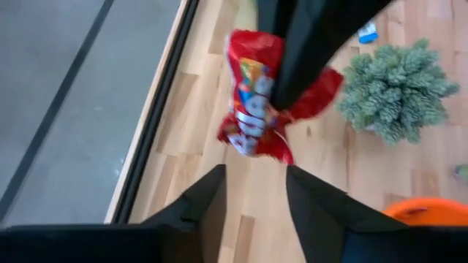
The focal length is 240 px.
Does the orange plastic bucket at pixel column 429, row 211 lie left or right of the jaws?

Right, no doubt.

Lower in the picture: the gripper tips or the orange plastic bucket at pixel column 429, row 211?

The orange plastic bucket at pixel column 429, row 211 is lower in the picture.

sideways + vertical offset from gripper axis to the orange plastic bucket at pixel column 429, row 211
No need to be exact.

Move 0.21 m to the right and 0.12 m down.

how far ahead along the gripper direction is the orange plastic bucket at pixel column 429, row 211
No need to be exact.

Roughly 0.13 m.

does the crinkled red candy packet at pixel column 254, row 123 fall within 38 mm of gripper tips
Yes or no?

yes

